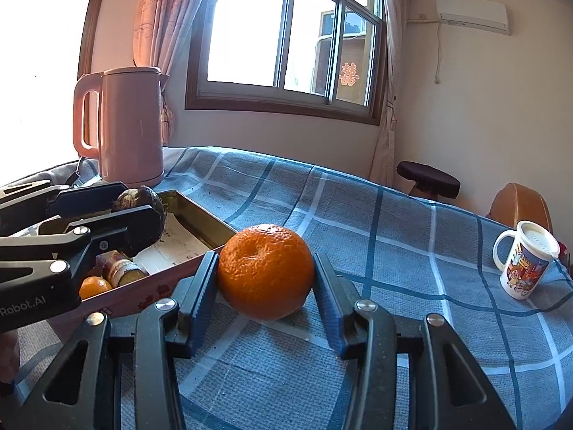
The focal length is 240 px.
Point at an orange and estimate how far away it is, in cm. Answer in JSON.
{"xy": [266, 264], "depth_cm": 9.8}
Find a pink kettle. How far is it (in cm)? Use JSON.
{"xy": [129, 154], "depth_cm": 40.0}
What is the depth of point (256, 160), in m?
0.474
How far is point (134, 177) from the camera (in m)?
0.413
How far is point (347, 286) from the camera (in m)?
0.089
